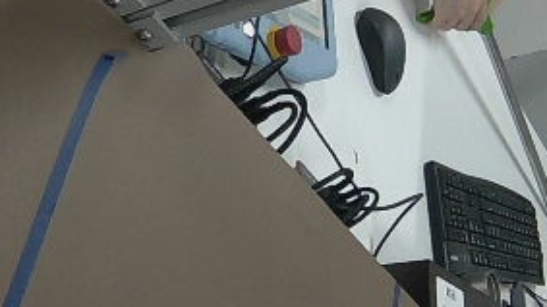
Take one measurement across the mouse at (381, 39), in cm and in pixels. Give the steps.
Physical size ≈ 10.1 cm
Endpoints: (372, 8), (396, 86)
Size in the image = √((396 - 372)² + (86 - 8)²) = 82 px
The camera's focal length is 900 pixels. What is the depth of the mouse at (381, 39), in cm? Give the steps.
Depth = focal length · physical size / size in the image = 900 · 10.1 / 82 = 110.9 cm
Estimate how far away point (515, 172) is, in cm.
152.9
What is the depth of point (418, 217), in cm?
114.7
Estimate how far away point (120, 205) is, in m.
0.516
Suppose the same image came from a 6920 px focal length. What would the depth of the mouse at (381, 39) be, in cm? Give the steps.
Depth = focal length · physical size / size in the image = 6920 · 10.1 / 82 = 852.3 cm
